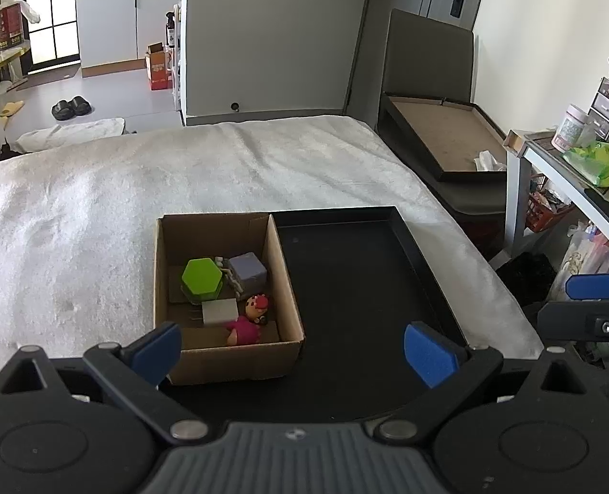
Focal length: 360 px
Which is farther from the spot the photo was taken from, the white block at <220, 312> or the white blanket at <82, 218>?
white blanket

Guess how far the brown board at <447, 136> is from the lens. [millimeters] Number only.
927

Let me check the distance from point <320, 230> to the brown board at <447, 136>. [millimeters] Number only.
579

How big is the depth gap between point <430, 146> and the green hexagonal block at <200, 278>? [millimeters] Number only.
451

Check if the black tray at <360, 284> is closer to camera than the cardboard box at <289, 304>. Answer yes or no.
No

So how far away from us is the red cap at <261, 303> in this picture? [millimeters] Number only.
427

Point <5, 201> or the grey-purple cube at <249, 269>, farther from camera?
point <5, 201>

distance camera point <538, 250>
[millimeters] Number only.
922

